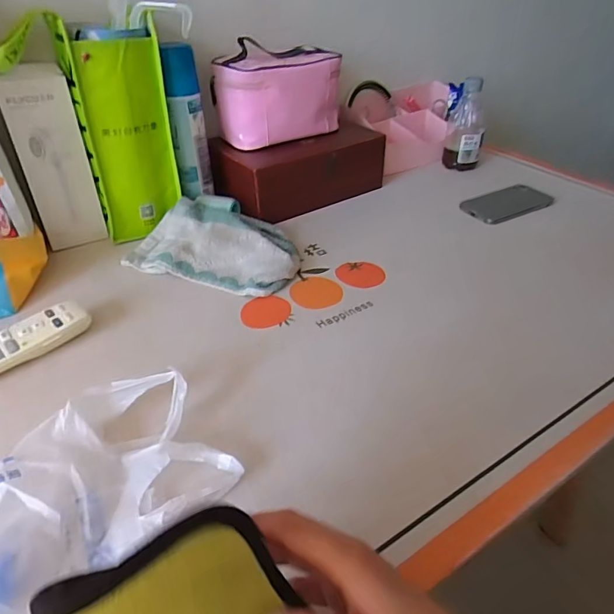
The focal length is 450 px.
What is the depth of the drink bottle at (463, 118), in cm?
80.2
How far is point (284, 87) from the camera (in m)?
0.652
